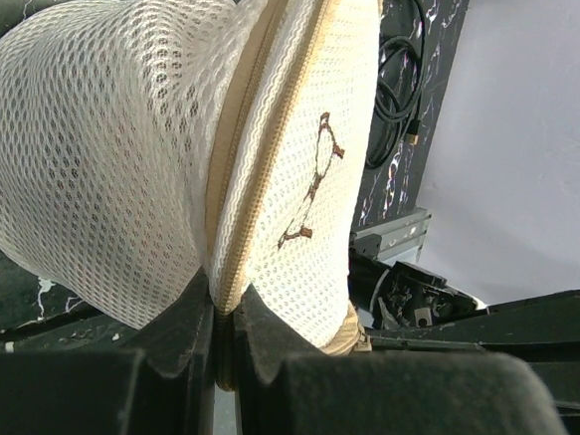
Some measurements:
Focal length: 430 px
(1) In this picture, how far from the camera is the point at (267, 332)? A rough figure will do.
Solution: Depth: 9 cm.
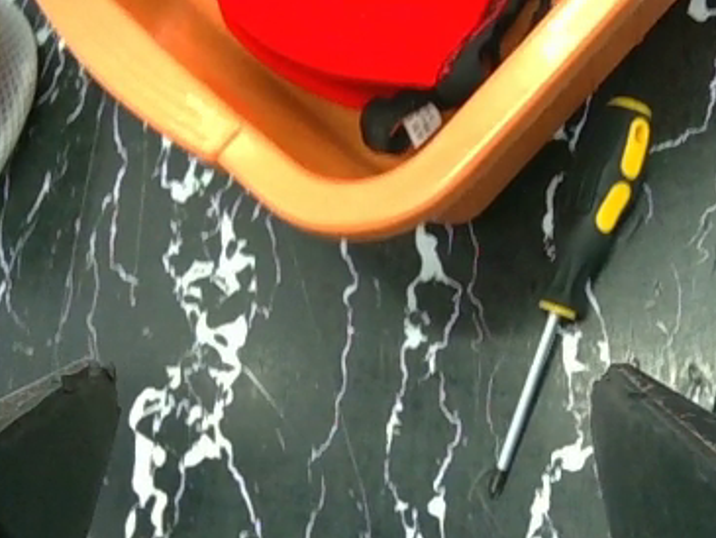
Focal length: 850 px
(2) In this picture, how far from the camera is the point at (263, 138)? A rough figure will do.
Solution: Depth: 27 cm.
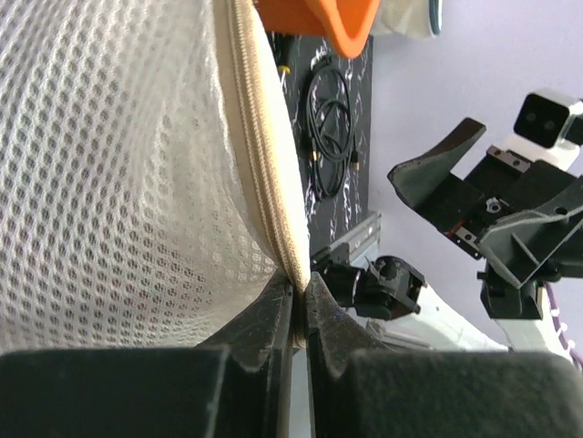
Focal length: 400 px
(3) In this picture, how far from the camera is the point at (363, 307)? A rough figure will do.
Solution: Depth: 56 cm.
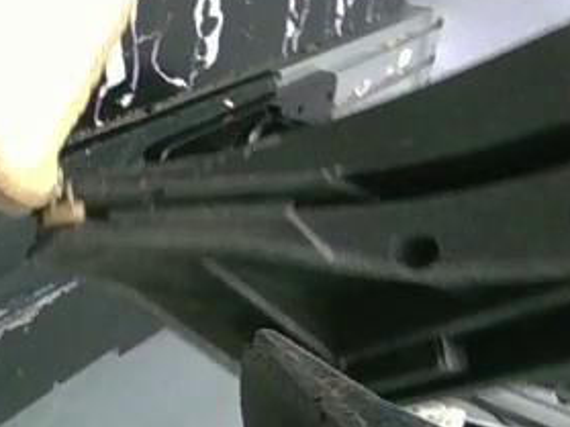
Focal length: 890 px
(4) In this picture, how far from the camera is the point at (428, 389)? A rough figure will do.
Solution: Depth: 22 cm.
